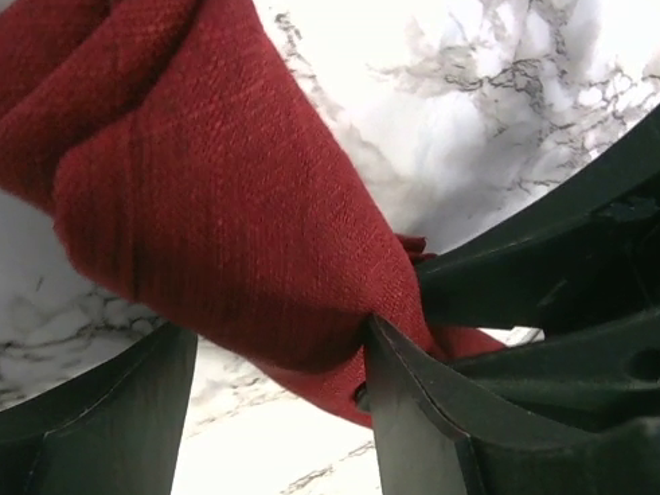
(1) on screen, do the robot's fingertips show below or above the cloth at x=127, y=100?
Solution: below
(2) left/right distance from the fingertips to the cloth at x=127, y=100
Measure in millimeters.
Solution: 20 mm left
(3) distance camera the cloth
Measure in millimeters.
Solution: 80 mm
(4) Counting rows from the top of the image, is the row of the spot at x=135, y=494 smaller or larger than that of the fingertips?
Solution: larger
